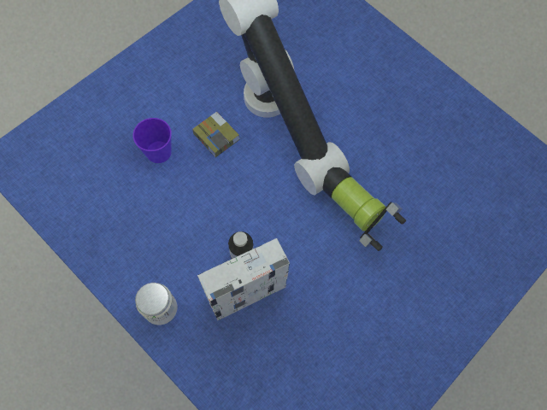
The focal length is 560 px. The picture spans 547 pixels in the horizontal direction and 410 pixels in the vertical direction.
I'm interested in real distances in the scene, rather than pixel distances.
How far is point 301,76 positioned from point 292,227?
1.418ft

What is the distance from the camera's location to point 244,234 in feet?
4.015

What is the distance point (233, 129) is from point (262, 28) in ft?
0.923

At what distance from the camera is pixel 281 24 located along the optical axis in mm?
1572

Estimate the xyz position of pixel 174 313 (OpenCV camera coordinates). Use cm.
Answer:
(-21.8, 24.2, 125.6)

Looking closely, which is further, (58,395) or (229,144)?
(58,395)

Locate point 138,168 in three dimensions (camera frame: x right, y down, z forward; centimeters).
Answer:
(-33.1, -8.9, 140.1)

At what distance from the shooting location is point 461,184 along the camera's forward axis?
1404 millimetres

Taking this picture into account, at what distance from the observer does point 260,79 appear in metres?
1.313

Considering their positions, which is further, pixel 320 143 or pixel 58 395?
pixel 58 395

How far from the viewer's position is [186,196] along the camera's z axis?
4.515 feet

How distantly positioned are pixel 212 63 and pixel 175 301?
650 millimetres

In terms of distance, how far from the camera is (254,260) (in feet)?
3.625

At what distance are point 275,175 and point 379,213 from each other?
29.2 cm

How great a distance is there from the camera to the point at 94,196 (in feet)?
4.502

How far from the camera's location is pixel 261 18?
4.019 ft

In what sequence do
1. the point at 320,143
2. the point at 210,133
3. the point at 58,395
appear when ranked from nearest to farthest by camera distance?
the point at 320,143 → the point at 210,133 → the point at 58,395

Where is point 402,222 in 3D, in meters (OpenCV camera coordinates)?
(0.286, 0.039, 1.227)

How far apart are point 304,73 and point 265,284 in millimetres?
631

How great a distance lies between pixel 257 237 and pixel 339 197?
22.0 centimetres

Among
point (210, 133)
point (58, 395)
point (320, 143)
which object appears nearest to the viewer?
point (320, 143)

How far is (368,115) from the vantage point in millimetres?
1471
